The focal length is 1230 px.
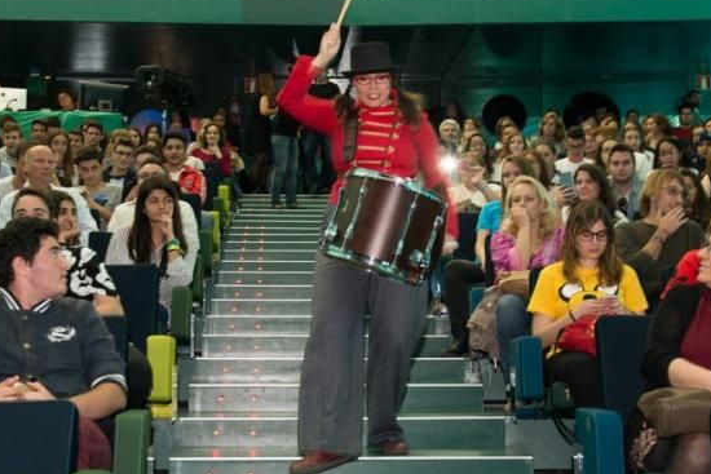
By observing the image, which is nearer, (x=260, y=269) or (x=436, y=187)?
(x=436, y=187)

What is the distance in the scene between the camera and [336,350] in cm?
424

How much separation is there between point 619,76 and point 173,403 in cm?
1352

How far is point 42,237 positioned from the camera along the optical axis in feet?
12.8

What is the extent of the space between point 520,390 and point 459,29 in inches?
445

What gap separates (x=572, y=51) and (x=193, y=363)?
11585 millimetres

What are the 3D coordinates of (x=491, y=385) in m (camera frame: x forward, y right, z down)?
(5.85, 0.65, 0.71)

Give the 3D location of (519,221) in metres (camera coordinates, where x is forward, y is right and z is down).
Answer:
(6.15, 0.82, -0.08)

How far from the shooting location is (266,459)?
4.73 metres

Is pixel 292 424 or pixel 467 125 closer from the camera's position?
pixel 292 424

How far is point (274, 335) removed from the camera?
658cm

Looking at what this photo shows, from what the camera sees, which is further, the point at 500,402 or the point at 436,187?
the point at 500,402

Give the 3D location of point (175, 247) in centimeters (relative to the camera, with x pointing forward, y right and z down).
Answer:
(613, -90, 5)

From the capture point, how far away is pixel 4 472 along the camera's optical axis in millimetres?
3092

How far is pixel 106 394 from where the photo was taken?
377cm

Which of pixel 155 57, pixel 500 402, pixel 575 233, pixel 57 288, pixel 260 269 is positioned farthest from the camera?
pixel 155 57

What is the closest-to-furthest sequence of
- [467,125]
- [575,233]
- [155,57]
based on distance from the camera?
1. [575,233]
2. [467,125]
3. [155,57]

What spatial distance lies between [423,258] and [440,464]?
37.9 inches

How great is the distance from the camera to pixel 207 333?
6845mm

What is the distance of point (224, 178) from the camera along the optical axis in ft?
34.7

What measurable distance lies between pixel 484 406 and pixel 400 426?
102 cm

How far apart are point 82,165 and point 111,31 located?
8155mm

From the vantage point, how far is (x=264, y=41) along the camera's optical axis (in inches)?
643
